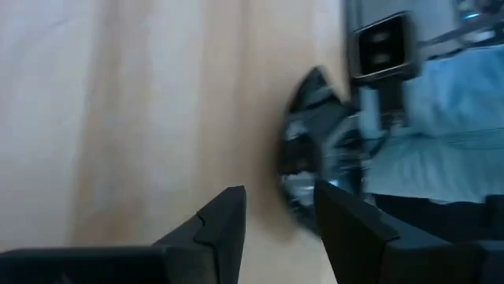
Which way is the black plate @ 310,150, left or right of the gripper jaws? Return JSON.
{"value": "right"}
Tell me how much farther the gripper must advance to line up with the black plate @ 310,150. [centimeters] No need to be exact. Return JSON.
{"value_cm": 3}
